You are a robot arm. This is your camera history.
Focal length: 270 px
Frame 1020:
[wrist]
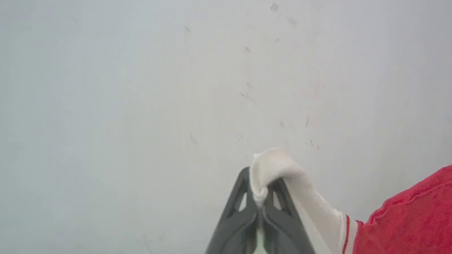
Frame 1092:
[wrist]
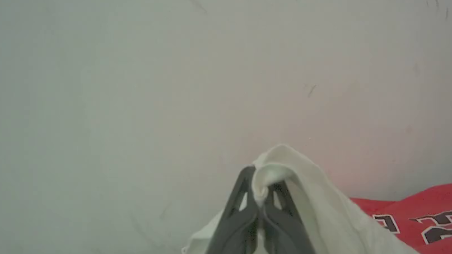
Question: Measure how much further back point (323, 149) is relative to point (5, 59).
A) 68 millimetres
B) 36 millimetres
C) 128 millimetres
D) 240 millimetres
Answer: A

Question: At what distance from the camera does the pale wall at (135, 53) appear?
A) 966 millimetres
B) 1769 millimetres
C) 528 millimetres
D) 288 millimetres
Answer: D

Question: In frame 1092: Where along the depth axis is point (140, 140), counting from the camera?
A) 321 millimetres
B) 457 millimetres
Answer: A

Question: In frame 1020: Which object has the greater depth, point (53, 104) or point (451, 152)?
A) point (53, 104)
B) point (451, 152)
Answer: B

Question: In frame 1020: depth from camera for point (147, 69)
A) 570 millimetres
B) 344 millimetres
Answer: A

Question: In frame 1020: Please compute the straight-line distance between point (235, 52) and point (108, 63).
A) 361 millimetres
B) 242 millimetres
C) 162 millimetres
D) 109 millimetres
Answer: B

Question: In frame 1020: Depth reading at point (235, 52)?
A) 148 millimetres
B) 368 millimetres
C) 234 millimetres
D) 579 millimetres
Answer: D

